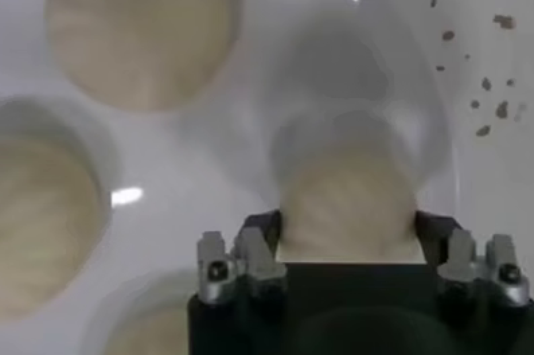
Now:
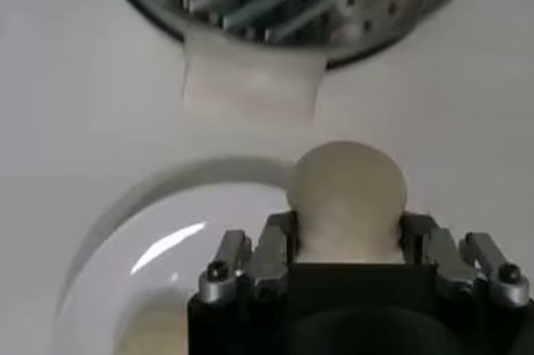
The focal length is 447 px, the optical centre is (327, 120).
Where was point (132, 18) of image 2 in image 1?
out of view
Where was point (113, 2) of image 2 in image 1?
out of view
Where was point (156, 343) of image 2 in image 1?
out of view
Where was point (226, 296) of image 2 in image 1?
on the gripper
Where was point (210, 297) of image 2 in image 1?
on the gripper
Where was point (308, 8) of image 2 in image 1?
out of view
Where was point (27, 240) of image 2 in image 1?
out of view
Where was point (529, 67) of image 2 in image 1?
out of view
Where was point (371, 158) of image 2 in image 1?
moved
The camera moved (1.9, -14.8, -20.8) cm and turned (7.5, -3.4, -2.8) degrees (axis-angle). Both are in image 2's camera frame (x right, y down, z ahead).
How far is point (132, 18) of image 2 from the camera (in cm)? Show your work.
In image 1: out of view, so can't triangulate
Depth by eye ≈ 44.2 cm
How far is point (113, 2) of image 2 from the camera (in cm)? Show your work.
In image 1: out of view, so can't triangulate
Depth by eye ≈ 44.0 cm
